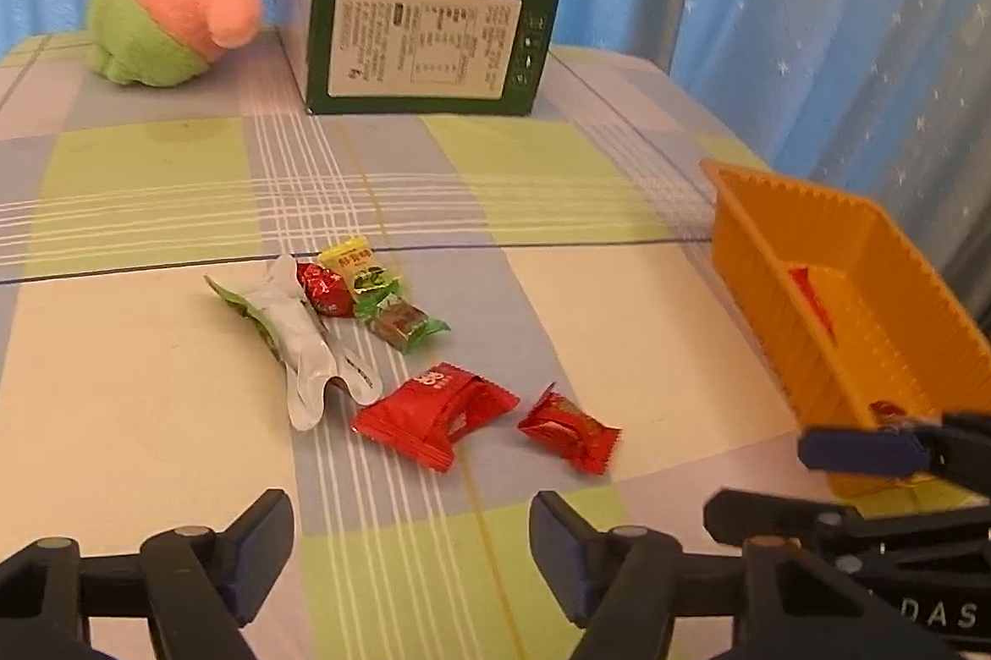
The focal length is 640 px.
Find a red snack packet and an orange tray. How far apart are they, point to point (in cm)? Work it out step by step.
Red snack packet: at (555, 422), depth ≈ 29.1 cm
Orange tray: at (907, 346), depth ≈ 39.4 cm
Offset across the image ≈ 33.1 cm
Depth offset = 39.4 - 29.1 = 10.3 cm
Total distance = √(offset across the image² + depth offset²) = √(33.1² + 10.3²) = 34.7 cm
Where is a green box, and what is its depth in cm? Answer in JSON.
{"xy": [437, 30], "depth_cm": 45.6}
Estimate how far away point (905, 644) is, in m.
0.055
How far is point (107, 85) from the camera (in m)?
0.482
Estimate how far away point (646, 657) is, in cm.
6.4
